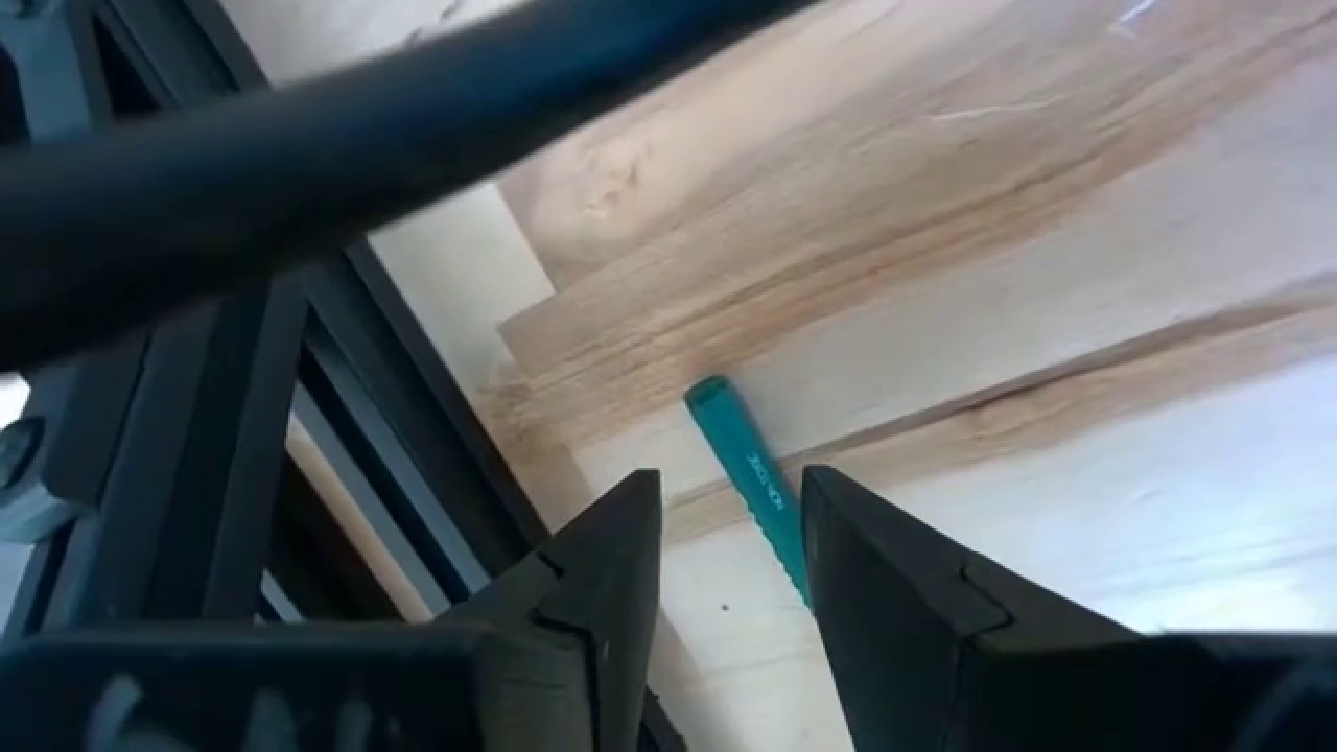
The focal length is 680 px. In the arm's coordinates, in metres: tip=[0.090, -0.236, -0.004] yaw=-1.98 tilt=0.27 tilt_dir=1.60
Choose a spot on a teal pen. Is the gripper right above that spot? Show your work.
Teal pen: at (736, 460)
Spot straight below the gripper: (742, 478)
Error right in the picture ≈ -0.002 m
Error up in the picture ≈ 0.004 m
Picture right, in the arm's axes = (cos(yaw), sin(yaw)) = (cos(-1.98), sin(-1.98)) = (-0.398, -0.917)
Picture up, in the arm's axes = (-sin(yaw), cos(yaw)) = (0.917, -0.398)
Move = error right × picture right + error up × picture up = -0.002 × (-0.398, -0.917) + 0.004 × (0.917, -0.398) = (0.004, 0.000) m
Target = tip + move = (0.090, -0.236) + (0.004, 0.000) = (0.094, -0.236) m
Length of the move = √(0.004² + 0.000²) = 0.004 m
Lined up (within 0.02 m)? 0.004 < 0.02, so yes
